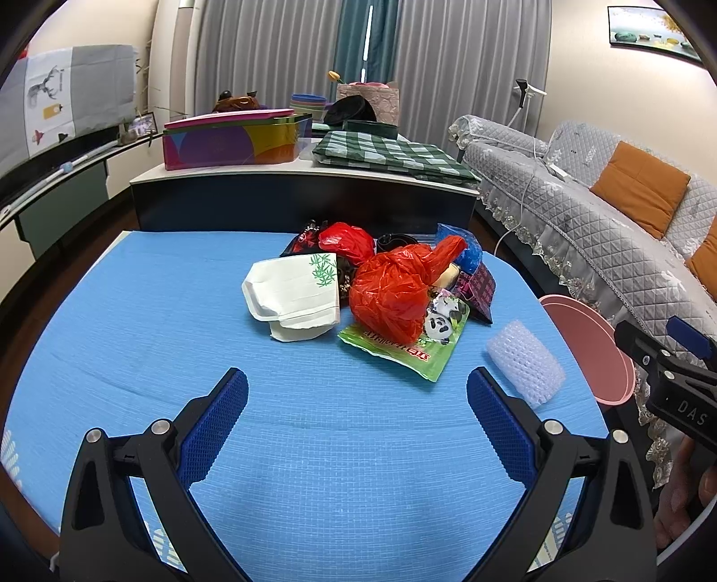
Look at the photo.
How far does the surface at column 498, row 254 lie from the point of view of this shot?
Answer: About 110.8 cm
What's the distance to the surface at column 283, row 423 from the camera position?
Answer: About 18.8 cm
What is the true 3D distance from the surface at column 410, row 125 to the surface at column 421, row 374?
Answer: About 217.4 cm
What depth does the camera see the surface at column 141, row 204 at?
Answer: About 35.4 cm
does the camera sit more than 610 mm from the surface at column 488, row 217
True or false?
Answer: True
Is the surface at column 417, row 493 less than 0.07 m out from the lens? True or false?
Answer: False
